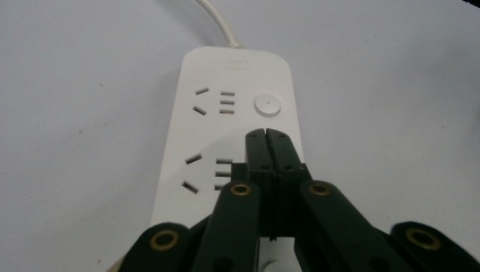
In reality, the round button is 0.014 meters wide.
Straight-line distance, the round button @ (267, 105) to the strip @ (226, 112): 0.022 meters.
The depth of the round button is 0.134 meters.
